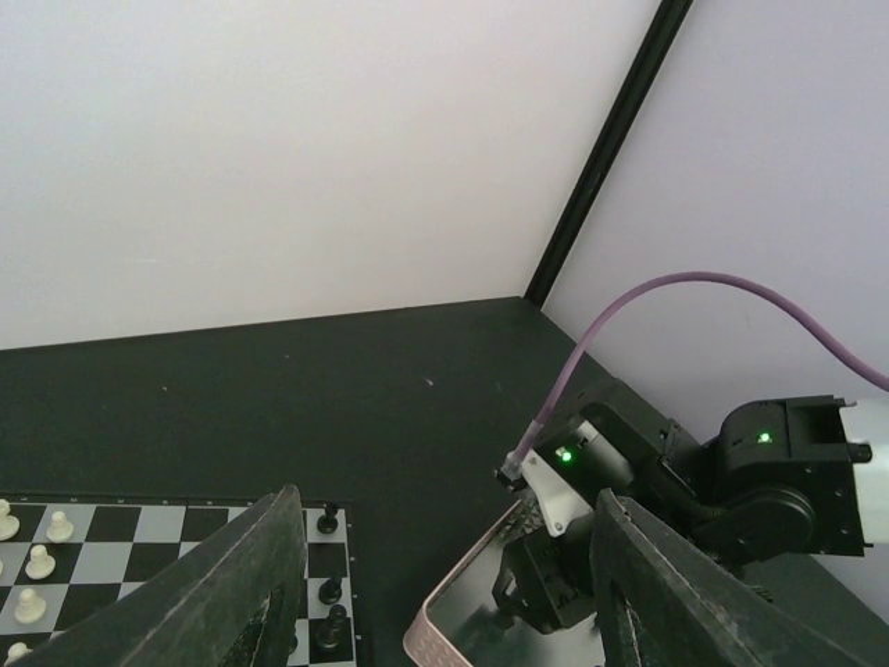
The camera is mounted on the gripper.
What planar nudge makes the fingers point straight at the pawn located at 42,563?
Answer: 276 mm left; 223 mm down
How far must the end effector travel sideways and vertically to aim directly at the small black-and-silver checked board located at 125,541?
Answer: 241 mm left; 237 mm down
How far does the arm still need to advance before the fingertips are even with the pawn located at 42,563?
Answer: 186 mm
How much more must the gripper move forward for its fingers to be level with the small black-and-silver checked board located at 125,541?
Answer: 219 mm
